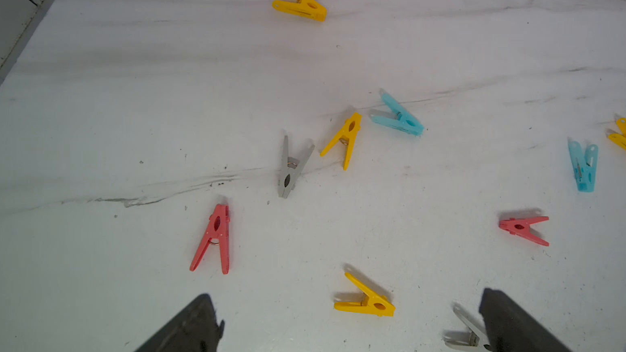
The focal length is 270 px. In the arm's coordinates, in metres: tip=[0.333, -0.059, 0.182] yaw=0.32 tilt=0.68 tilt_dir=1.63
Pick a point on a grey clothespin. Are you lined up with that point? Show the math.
Grey clothespin: at (292, 166)
Where the gripper would land if it went straight down: (304, 238)
Gap right in the picture: about -0.011 m
Gap up in the picture: about 0.064 m
Picture right, in the arm's axes = (cos(yaw), sin(yaw)) = (cos(0.32), sin(0.32)) = (0.949, 0.315)
Picture up, in the arm's axes = (-sin(yaw), cos(yaw)) = (-0.315, 0.949)
Move = gap right * picture right + gap up * picture up = -0.011 * (0.949, 0.315) + 0.064 * (-0.315, 0.949) = (-0.031, 0.057) m
New position = tip + move = (0.333, -0.059) + (-0.031, 0.057) = (0.302, -0.002) m
Length of the move = sqrt((-0.031)^2 + 0.057^2) = 0.065 m
Lined up (within 0.02 m)? 0.065 >= 0.02, so no
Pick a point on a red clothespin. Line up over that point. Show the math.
Red clothespin: at (217, 232)
Where the gripper would land if it went straight down: (304, 238)
Gap right in the picture: about -0.076 m
Gap up in the picture: about 0.008 m
Picture right, in the arm's axes = (cos(yaw), sin(yaw)) = (cos(0.32), sin(0.32)) = (0.949, 0.315)
Picture up, in the arm's axes = (-sin(yaw), cos(yaw)) = (-0.315, 0.949)
Move = gap right * picture right + gap up * picture up = -0.076 * (0.949, 0.315) + 0.008 * (-0.315, 0.949) = (-0.075, -0.016) m
New position = tip + move = (0.333, -0.059) + (-0.075, -0.016) = (0.258, -0.075) m
Length of the move = sqrt((-0.075)^2 + (-0.016)^2) = 0.077 m
Lined up before moving (within 0.02 m)? 0.077 >= 0.02, so no
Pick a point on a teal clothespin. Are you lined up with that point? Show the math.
Teal clothespin: at (406, 122)
Where the gripper would land if it went straight down: (304, 238)
Gap right in the picture: about 0.105 m
Gap up in the picture: about 0.108 m
Picture right, in the arm's axes = (cos(yaw), sin(yaw)) = (cos(0.32), sin(0.32)) = (0.949, 0.315)
Picture up, in the arm's axes = (-sin(yaw), cos(yaw)) = (-0.315, 0.949)
Move = gap right * picture right + gap up * picture up = 0.105 * (0.949, 0.315) + 0.108 * (-0.315, 0.949) = (0.066, 0.136) m
New position = tip + move = (0.333, -0.059) + (0.066, 0.136) = (0.399, 0.077) m
Length of the move = sqrt(0.066^2 + 0.136^2) = 0.151 m
Lined up (within 0.02 m)? 0.151 >= 0.02, so no
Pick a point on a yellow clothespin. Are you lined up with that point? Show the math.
Yellow clothespin: at (306, 8)
Where the gripper would land if it went straight down: (304, 238)
Gap right in the picture: about -0.001 m
Gap up in the picture: about 0.222 m
Picture right, in the arm's axes = (cos(yaw), sin(yaw)) = (cos(0.32), sin(0.32)) = (0.949, 0.315)
Picture up, in the arm's axes = (-sin(yaw), cos(yaw)) = (-0.315, 0.949)
Move = gap right * picture right + gap up * picture up = -0.001 * (0.949, 0.315) + 0.222 * (-0.315, 0.949) = (-0.071, 0.210) m
New position = tip + move = (0.333, -0.059) + (-0.071, 0.210) = (0.262, 0.151) m
Length of the move = sqrt((-0.071)^2 + 0.210^2) = 0.222 m
Lined up (within 0.02 m)? 0.222 >= 0.02, so no
